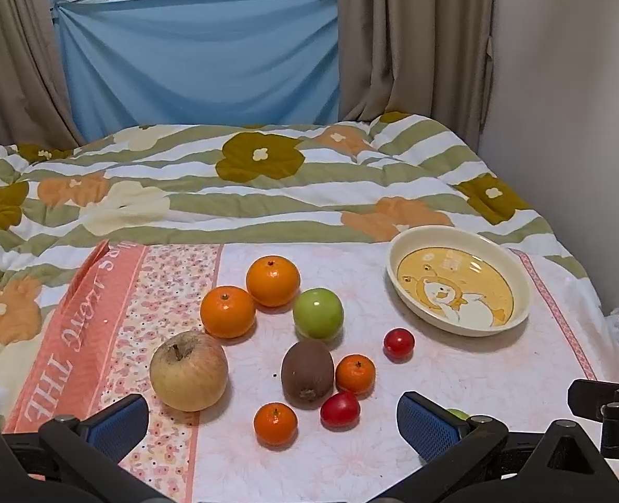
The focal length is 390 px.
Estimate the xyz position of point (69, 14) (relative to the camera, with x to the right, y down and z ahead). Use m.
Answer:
(-0.927, -1.030, 1.144)

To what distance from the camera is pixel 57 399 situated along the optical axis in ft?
0.925

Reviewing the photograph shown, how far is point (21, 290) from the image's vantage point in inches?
27.89

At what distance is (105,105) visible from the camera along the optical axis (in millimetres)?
1427

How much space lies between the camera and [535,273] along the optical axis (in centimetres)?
51.2

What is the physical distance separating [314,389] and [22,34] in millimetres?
1599

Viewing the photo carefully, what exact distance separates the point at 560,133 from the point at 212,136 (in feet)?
3.741

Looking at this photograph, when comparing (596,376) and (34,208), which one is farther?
(34,208)

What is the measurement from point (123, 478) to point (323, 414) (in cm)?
27.8

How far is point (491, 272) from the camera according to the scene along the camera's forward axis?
1.631 ft

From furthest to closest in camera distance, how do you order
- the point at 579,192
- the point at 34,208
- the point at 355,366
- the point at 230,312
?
1. the point at 579,192
2. the point at 34,208
3. the point at 230,312
4. the point at 355,366

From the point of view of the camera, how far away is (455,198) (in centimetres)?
98.2

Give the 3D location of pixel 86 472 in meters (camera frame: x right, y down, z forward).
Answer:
(-0.045, 0.043, 0.059)

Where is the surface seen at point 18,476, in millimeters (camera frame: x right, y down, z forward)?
(-57, 42, 50)

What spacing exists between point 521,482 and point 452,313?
15.51 inches

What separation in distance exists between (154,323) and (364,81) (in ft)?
4.115

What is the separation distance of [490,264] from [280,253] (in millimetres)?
294

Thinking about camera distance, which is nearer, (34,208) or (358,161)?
(34,208)

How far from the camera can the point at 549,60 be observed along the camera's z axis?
1008 mm

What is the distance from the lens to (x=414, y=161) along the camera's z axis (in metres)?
1.226

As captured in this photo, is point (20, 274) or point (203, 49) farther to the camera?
point (203, 49)

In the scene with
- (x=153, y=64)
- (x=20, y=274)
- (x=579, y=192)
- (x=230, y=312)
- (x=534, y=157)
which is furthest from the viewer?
(x=153, y=64)

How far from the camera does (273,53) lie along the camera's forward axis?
4.739 ft
